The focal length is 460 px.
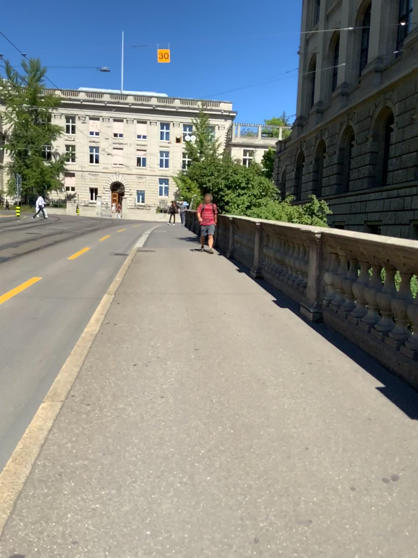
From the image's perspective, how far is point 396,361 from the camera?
145 inches

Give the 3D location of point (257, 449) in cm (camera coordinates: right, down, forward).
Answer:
(27, 97, 261)

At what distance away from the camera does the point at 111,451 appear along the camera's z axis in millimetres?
2551

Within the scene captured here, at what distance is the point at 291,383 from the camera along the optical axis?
351cm

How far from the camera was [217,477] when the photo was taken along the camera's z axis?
7.66ft

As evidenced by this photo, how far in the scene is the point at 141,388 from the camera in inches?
132

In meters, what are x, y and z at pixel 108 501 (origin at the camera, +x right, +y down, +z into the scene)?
(-0.47, 1.03, 2.13)

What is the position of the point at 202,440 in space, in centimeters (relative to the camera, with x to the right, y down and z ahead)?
(-4, 95, 270)

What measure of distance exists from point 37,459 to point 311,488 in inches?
56.4

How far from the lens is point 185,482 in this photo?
229 cm

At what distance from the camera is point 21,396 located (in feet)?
11.0

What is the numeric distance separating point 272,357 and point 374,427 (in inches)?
52.2

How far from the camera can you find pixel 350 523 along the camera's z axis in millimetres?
2012

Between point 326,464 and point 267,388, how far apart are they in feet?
3.33

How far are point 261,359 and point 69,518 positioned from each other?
2288mm

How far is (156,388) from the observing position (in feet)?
11.1
